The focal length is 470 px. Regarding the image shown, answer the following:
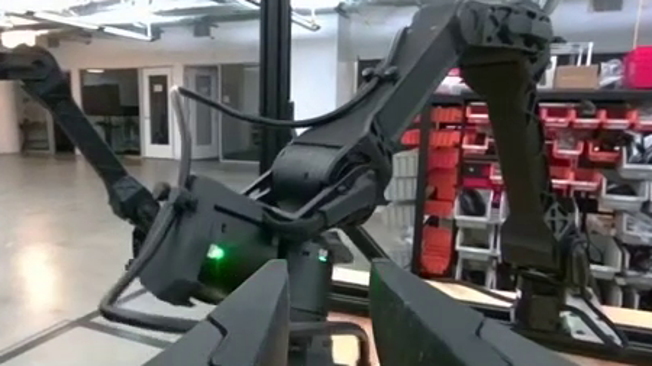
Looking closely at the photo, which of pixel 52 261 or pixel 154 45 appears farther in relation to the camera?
pixel 154 45

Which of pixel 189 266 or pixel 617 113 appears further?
pixel 617 113

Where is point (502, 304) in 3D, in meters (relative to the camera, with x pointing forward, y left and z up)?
(0.668, -0.243, -0.170)

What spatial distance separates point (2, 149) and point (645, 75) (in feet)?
19.77

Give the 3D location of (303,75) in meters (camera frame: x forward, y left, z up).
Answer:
(5.281, 0.266, 1.199)

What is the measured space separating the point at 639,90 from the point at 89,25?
5360 millimetres

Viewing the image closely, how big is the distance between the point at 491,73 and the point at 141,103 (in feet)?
18.11

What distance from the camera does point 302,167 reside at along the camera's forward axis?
1.060ft

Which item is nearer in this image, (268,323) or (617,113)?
(268,323)

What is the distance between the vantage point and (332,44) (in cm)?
521.8

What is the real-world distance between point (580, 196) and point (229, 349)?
2298mm

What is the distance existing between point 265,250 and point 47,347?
243.2 centimetres

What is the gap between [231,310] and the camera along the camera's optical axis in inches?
2.98

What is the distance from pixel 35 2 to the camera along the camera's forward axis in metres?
5.06

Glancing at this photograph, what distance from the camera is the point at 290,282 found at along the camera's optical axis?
298 millimetres

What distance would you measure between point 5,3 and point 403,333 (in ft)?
21.03

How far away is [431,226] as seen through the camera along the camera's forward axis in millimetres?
2703

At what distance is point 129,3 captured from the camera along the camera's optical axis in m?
5.24

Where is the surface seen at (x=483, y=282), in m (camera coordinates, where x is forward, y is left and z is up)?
(2.211, -0.718, -0.463)

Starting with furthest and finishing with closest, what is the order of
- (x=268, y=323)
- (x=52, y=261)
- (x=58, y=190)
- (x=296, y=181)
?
(x=58, y=190) > (x=52, y=261) > (x=296, y=181) > (x=268, y=323)

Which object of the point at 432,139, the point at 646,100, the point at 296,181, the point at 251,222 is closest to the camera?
the point at 251,222

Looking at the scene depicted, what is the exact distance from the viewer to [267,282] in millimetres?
90

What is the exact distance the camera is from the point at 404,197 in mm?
2828
